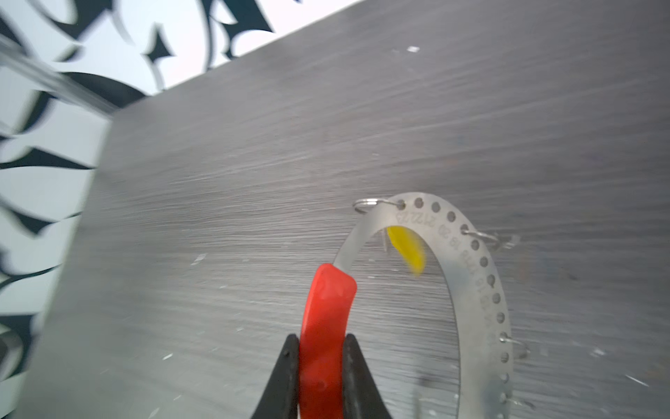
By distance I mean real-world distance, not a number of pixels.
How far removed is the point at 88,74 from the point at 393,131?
700mm

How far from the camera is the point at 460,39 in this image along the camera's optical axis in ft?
0.79

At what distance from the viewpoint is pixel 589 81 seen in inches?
7.25

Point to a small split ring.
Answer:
(364, 201)

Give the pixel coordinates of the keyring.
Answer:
[471,276]

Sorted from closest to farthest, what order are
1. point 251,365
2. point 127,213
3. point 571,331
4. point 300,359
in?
1. point 300,359
2. point 571,331
3. point 251,365
4. point 127,213

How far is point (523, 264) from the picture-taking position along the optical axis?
0.560 ft

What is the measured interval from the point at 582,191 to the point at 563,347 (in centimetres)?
10.2

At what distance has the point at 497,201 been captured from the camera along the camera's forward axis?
188 millimetres

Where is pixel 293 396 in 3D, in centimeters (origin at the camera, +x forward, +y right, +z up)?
(6.3, -0.7, -4.6)

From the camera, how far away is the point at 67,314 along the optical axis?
1.424 feet

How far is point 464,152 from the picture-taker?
21.0 centimetres

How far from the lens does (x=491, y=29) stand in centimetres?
23.1

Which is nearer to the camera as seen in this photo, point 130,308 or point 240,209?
point 240,209

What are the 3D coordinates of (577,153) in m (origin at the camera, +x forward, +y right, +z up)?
(0.175, 0.193, 0.041)

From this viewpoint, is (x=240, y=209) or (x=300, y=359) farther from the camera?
(x=240, y=209)

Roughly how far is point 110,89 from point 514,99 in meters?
0.79

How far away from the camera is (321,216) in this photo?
25.5cm

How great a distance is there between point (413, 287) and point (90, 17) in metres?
0.65
